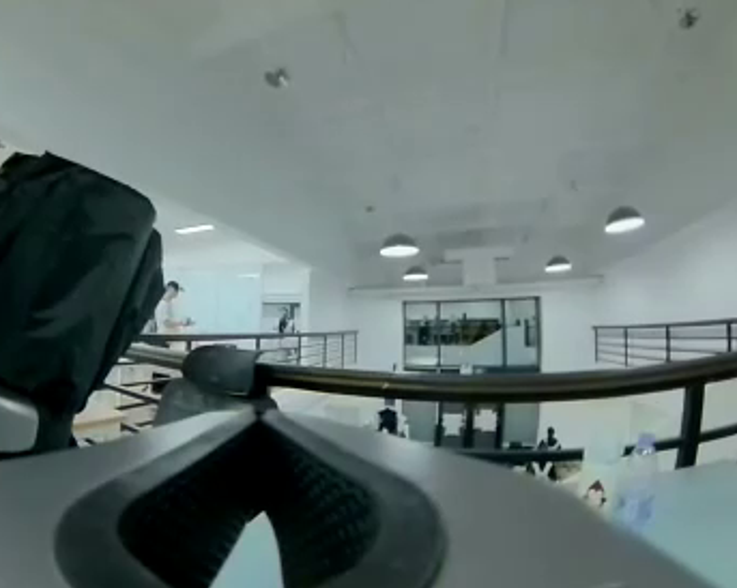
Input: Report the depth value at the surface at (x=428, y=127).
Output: Roughly 144.8 inches from the viewpoint.
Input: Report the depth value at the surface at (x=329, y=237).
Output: Roughly 215.9 inches from the viewpoint.
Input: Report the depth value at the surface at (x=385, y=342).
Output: Roughly 273.8 inches from the viewpoint.
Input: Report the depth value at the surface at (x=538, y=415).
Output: Roughly 301.7 inches from the viewpoint.
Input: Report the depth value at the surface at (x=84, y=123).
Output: Roughly 56.6 inches from the viewpoint.
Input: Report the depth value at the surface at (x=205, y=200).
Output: Roughly 106.0 inches from the viewpoint.
